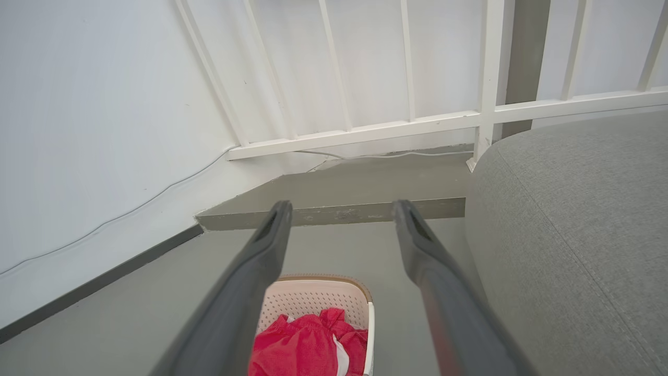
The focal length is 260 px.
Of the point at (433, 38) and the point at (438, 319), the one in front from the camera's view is the point at (438, 319).
